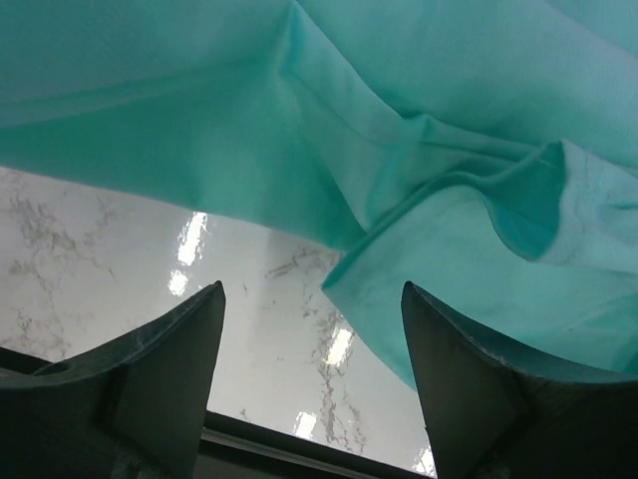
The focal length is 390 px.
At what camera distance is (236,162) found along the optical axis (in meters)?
0.180

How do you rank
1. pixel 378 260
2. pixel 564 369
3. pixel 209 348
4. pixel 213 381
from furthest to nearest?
pixel 213 381
pixel 378 260
pixel 209 348
pixel 564 369

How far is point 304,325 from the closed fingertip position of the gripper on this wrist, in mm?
70

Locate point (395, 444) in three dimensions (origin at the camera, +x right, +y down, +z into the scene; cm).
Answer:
(4.7, 12.4, 23.5)

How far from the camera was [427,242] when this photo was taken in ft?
0.583

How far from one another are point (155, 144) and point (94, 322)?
0.107m

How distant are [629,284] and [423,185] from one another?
0.416ft

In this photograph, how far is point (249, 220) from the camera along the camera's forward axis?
19.5cm

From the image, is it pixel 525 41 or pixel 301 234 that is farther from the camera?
pixel 301 234

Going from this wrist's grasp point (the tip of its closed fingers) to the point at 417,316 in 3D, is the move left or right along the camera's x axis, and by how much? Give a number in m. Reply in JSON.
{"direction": "right", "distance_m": 0.035}

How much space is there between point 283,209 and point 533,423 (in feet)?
0.478

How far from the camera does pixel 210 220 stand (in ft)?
0.652

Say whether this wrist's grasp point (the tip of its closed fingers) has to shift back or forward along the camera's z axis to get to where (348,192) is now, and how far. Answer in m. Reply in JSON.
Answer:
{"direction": "forward", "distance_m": 0.019}

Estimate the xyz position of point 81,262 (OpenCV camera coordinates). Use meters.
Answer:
(-0.124, 0.012, 0.203)

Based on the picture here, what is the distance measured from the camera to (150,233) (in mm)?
200

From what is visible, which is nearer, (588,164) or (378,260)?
(588,164)

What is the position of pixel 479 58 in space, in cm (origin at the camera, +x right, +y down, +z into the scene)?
(6.5, -7.2, 15.3)

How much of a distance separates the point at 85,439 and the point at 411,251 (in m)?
0.142

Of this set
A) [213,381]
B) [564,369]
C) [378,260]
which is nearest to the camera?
[564,369]

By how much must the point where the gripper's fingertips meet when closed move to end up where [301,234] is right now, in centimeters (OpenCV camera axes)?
(-0.6, -2.4, 4.7)

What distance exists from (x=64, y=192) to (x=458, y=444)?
0.668 ft

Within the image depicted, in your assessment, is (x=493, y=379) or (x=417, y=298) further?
(x=417, y=298)

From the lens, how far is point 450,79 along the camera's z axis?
0.520 feet

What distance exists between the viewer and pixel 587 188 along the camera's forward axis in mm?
132

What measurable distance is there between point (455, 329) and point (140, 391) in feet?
0.243

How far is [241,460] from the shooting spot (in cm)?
23.5

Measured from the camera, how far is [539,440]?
6.0 centimetres
